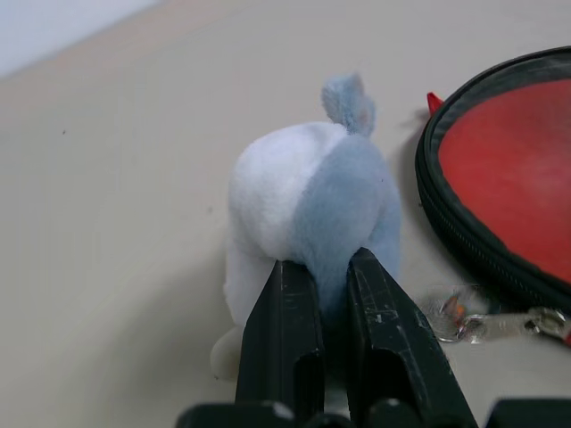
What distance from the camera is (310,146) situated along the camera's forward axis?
0.093m

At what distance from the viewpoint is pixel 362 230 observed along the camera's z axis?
81mm

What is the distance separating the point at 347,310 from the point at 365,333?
13 mm

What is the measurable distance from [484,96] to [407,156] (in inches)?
2.08

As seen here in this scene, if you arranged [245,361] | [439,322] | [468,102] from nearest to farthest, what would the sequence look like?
[245,361] → [439,322] → [468,102]

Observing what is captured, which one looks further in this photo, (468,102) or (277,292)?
(468,102)

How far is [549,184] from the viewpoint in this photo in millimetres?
151

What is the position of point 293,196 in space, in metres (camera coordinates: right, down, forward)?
(0.002, -0.004, 0.080)

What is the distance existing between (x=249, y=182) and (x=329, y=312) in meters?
0.038

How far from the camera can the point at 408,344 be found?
6.0 cm

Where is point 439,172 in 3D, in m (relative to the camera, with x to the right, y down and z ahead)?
(0.070, -0.019, 0.161)

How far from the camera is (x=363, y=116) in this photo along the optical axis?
4.07 inches

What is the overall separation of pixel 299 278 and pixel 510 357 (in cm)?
9.4

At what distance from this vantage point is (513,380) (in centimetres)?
11.4

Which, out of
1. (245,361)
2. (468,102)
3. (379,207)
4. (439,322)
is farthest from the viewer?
(468,102)

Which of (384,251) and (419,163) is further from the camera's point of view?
(419,163)

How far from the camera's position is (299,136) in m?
0.097

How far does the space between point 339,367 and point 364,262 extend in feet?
0.078

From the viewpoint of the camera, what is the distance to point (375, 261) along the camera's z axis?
7.9cm

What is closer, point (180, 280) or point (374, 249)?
point (374, 249)

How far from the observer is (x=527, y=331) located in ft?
0.398

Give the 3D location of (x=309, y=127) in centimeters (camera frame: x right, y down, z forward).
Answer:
(0.7, -2.5, 10.1)

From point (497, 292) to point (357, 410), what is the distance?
3.58 inches
